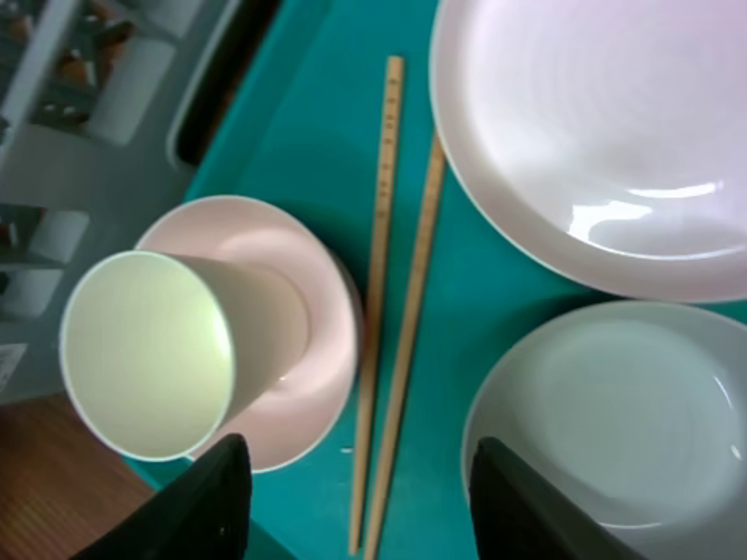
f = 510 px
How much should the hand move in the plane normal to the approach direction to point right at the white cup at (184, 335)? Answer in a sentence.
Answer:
Move 6.5cm left and 2.6cm down.
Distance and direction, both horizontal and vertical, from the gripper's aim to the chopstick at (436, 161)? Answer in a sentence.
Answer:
Correction is 3.4cm right and 2.5cm up.
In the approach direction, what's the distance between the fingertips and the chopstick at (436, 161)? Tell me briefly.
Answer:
Estimated 15.5cm.
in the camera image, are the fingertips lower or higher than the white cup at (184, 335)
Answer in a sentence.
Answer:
The fingertips are lower in the camera image.
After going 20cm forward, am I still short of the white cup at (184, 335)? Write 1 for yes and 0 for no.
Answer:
0
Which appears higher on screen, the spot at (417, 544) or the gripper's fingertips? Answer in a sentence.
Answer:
The gripper's fingertips are higher in the picture.
